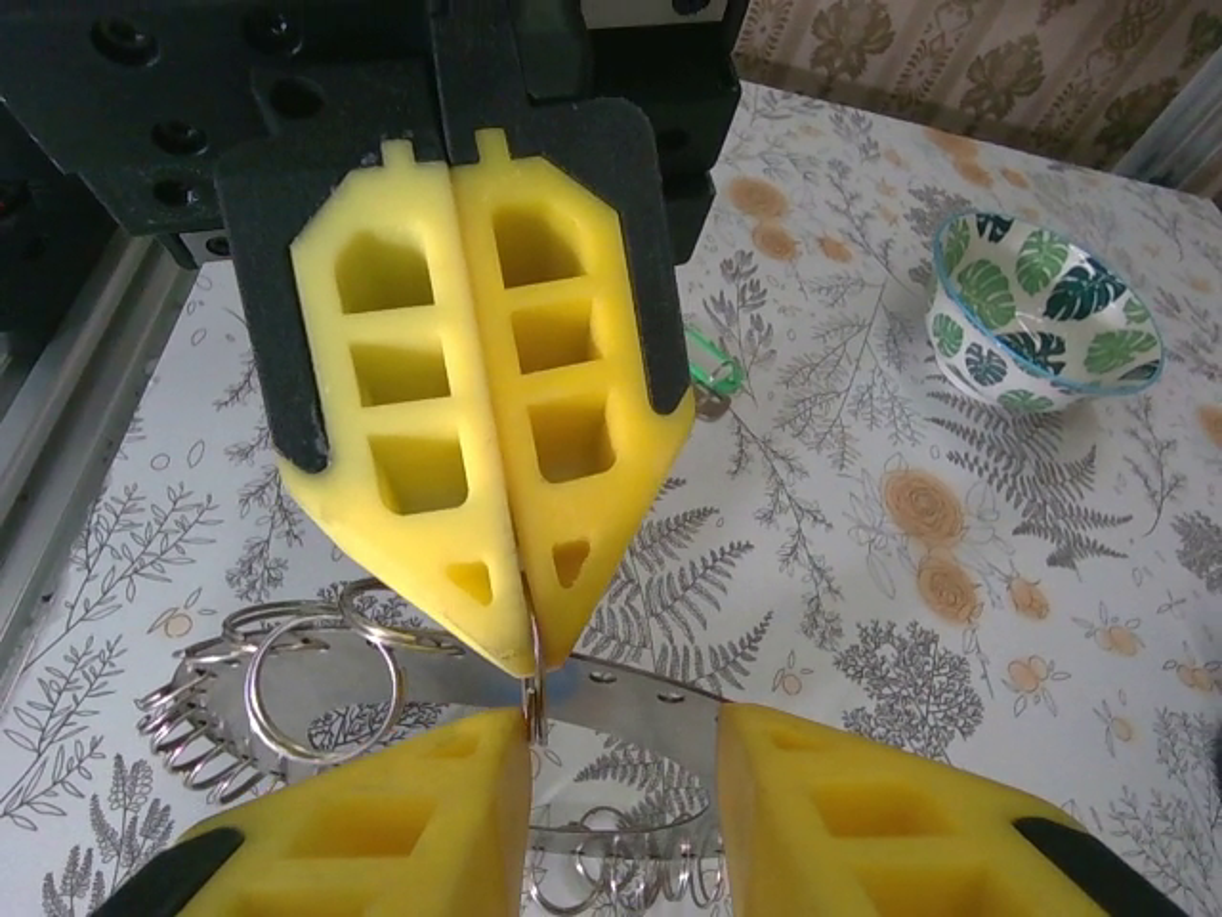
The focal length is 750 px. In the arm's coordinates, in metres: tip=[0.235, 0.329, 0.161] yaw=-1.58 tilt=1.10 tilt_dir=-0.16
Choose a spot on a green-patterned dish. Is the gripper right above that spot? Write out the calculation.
Green-patterned dish: pixel (1033, 323)
Spot straight below the gripper: (479, 894)
Error right in the image ≈ 0.276 m
Error up in the image ≈ 0.275 m
Image right, in the arm's axes = (cos(yaw), sin(yaw)) = (cos(-1.58), sin(-1.58)) = (-0.009, -1.000)
Image up, in the arm's axes = (-sin(yaw), cos(yaw)) = (1.000, -0.009)
Move = error right * image right + error up * image up = 0.276 * (-0.009, -1.000) + 0.275 * (1.000, -0.009) = (0.273, -0.278) m
Target = tip + move = (0.235, 0.329) + (0.273, -0.278) = (0.508, 0.051) m
Length of the move = sqrt(0.273^2 + (-0.278)^2) = 0.390 m
Lined up (within 0.02 m)? 0.390 >= 0.02, so no
